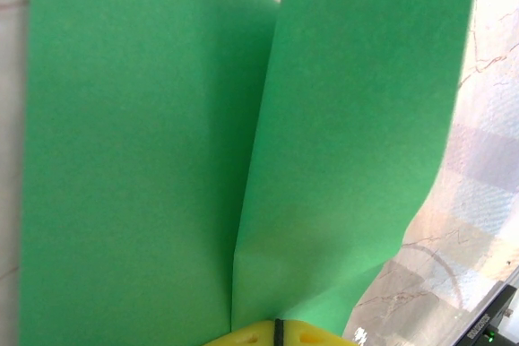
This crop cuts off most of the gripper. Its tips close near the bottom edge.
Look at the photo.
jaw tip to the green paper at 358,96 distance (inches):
2.5
